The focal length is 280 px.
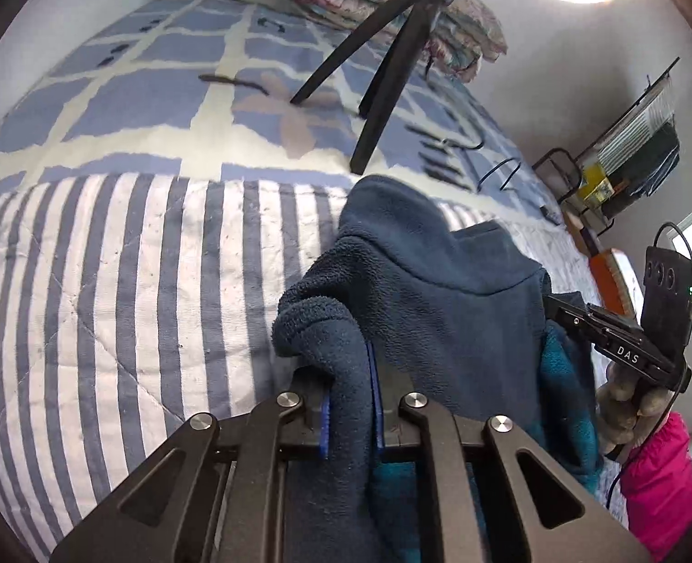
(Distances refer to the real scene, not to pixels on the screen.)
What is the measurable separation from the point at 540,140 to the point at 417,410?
2.40m

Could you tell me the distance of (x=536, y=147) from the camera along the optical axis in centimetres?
165.3

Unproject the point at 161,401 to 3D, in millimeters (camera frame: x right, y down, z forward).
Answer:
(-79, 51, 93)

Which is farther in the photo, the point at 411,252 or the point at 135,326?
the point at 411,252

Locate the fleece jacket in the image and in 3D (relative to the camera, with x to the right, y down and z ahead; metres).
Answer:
(440, 305), at (0.056, 0.014, 0.159)

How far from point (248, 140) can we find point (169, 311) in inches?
5.65

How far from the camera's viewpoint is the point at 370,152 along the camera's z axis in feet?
0.75

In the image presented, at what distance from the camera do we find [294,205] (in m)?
0.17

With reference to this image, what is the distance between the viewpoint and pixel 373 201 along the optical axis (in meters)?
0.17

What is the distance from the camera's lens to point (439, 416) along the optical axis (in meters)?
0.07

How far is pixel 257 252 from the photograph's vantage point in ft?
0.47

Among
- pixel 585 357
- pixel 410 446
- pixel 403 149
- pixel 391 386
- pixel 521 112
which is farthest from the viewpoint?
pixel 521 112

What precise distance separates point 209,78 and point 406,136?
246 millimetres

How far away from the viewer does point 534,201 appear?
437mm

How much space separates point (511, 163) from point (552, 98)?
1.62m

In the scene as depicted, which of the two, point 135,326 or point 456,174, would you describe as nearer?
point 135,326

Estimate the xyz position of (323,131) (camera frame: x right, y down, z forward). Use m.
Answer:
(-0.022, -0.140, 0.237)

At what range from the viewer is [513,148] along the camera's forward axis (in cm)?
62.2
